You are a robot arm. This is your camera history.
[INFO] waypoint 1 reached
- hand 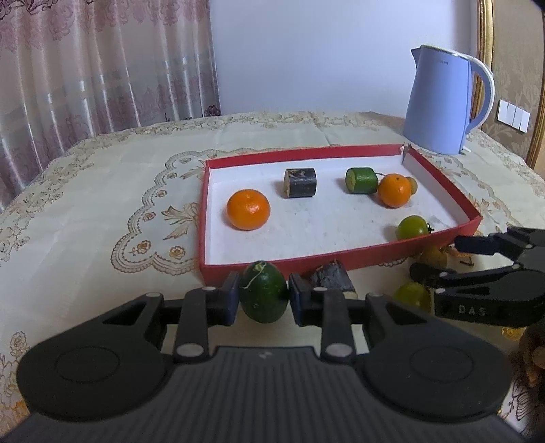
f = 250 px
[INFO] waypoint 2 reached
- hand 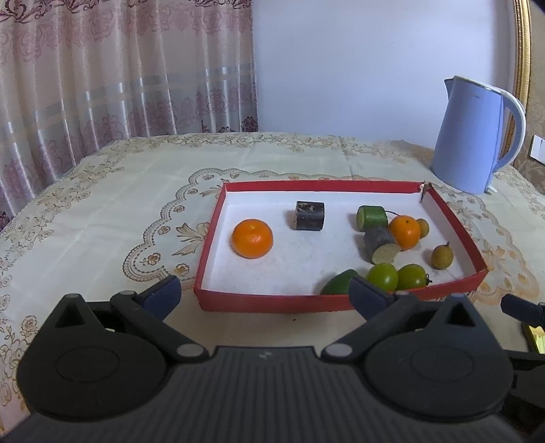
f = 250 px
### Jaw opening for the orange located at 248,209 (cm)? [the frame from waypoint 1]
4.5cm.

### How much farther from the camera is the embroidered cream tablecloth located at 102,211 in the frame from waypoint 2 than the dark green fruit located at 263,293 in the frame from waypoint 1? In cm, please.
23.2cm.

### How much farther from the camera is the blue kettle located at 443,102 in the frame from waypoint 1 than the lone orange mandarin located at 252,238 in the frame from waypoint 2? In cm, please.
12.2cm.

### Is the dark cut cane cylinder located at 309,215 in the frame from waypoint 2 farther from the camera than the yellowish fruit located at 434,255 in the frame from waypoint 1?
Yep.

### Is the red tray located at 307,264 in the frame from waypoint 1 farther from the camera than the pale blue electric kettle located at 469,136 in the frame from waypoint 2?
Nope.

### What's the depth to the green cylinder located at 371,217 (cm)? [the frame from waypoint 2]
28.5cm.

